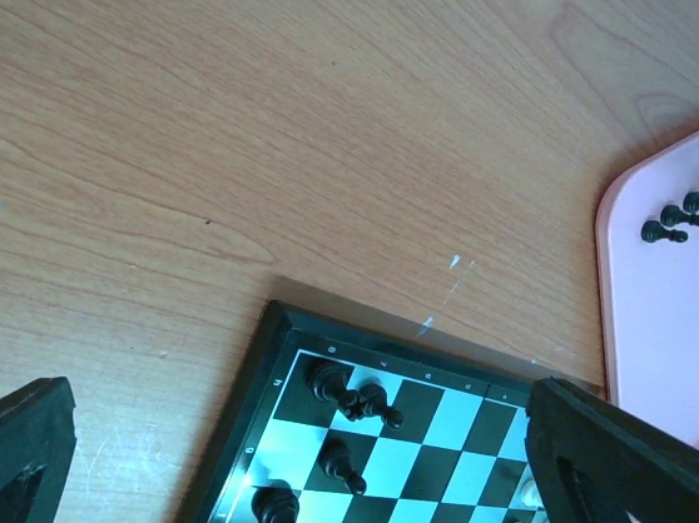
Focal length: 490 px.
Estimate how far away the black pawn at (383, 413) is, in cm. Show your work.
Real size ≈ 2.3 cm
Edges: (364, 387), (394, 428)
Apparent size = √((394 - 364)² + (428 - 387)²) = 51 px
Distance from the camera = focal length × real size / apparent size = 490 × 2.3 / 51 = 22.1 cm
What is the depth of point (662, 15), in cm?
29.7
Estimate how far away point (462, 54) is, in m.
0.24
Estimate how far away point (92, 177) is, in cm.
17.5
